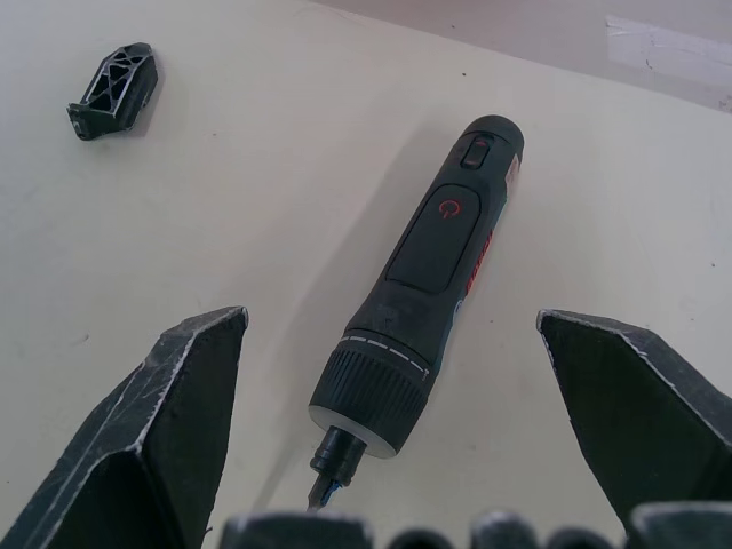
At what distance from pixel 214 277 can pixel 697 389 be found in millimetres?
160

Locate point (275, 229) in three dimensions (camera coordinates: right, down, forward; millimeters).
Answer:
(-40, -17, 194)

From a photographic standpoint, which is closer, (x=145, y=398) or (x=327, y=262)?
(x=145, y=398)

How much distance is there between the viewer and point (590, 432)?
3.27 inches

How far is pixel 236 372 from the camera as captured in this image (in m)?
0.096

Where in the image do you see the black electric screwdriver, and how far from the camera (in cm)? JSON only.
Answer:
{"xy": [426, 315], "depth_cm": 14.6}

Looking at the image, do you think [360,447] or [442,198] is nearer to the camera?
[360,447]

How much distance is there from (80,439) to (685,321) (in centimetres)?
20.9

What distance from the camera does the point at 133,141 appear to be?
0.684 ft

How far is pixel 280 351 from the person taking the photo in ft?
0.546

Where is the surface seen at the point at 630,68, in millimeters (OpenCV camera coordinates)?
(165, -125, 273)

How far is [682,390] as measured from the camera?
0.063 metres

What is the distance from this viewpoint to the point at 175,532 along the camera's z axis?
0.205 feet

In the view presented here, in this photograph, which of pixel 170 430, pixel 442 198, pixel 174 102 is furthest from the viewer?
pixel 174 102

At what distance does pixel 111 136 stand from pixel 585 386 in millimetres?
222

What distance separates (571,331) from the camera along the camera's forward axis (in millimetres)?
90

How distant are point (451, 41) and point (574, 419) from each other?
24.3cm

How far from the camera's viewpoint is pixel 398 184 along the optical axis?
0.209 meters
